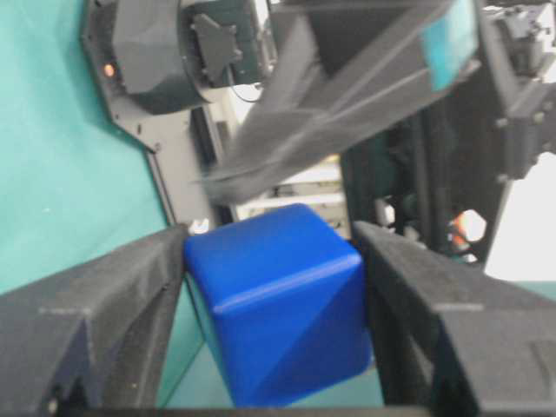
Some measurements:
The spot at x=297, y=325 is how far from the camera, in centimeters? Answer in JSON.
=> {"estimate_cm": 12.0}
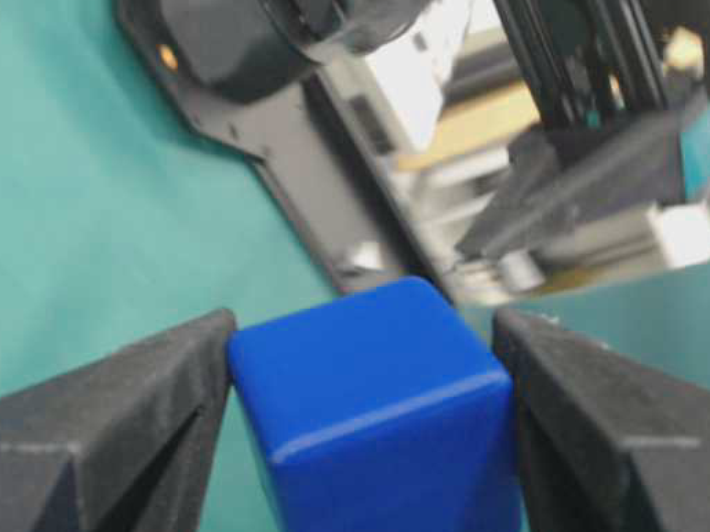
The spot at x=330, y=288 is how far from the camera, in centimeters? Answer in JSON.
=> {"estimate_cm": 70.2}
